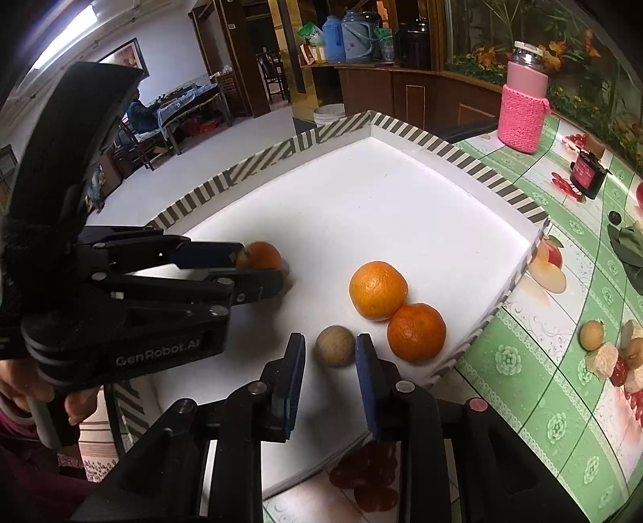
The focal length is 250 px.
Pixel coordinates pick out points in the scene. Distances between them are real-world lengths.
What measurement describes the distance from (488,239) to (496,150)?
0.722ft

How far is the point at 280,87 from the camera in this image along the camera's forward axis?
3.298 m

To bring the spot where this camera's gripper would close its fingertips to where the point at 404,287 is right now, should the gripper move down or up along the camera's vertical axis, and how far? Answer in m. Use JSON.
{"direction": "up", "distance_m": 0.031}

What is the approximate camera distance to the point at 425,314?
12.1 cm

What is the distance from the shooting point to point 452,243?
17.3cm

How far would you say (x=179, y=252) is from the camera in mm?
139

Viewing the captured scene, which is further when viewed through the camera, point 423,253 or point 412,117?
point 412,117

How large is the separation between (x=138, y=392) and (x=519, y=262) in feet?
0.967

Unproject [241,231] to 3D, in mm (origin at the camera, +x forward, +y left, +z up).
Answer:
(202, 75, 39)

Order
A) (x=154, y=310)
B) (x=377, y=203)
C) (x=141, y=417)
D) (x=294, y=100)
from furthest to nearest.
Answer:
1. (x=294, y=100)
2. (x=377, y=203)
3. (x=141, y=417)
4. (x=154, y=310)

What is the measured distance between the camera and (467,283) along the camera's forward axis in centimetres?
15.4

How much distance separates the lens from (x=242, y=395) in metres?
0.072

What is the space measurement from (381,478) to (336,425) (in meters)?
0.041

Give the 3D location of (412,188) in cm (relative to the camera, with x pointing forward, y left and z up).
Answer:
(21.0, -7.8, 8.2)

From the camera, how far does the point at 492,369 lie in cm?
12.2

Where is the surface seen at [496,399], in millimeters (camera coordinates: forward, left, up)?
(110, -102, -74)

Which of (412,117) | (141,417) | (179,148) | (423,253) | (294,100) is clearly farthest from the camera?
(179,148)

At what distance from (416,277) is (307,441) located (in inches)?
4.87

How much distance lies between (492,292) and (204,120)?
4.245m

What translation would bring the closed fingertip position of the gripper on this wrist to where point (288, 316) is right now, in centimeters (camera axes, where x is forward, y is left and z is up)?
(2.7, 2.6, 1.1)

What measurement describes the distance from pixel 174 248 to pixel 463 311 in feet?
0.631

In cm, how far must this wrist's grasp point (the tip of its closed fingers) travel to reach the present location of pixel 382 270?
4.9

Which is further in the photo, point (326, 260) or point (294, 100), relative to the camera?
point (294, 100)

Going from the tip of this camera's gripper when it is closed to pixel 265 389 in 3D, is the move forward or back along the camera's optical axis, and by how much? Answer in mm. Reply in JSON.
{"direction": "back", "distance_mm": 52}

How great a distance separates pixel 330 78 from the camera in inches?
57.41

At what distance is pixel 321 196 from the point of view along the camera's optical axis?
0.215 meters

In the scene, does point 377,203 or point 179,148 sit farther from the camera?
point 179,148
